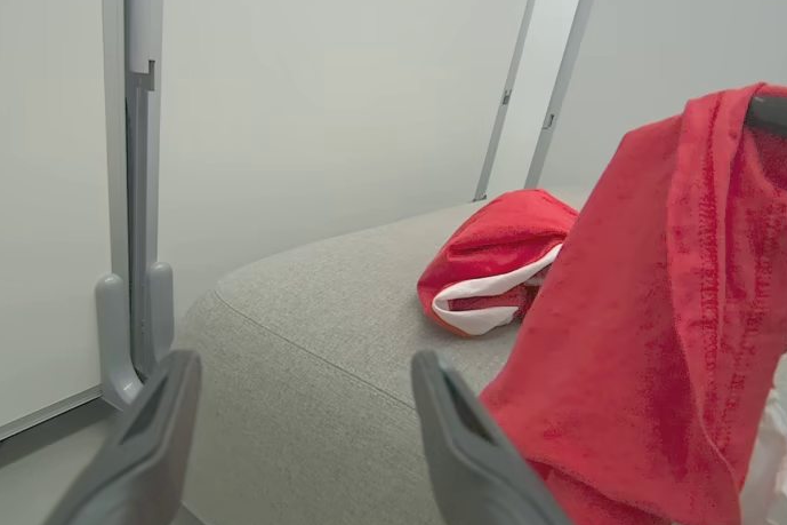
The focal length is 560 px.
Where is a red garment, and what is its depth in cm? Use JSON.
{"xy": [697, 268], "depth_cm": 19.6}
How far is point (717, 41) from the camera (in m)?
1.112
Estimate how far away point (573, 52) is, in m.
1.285
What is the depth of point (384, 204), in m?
1.196
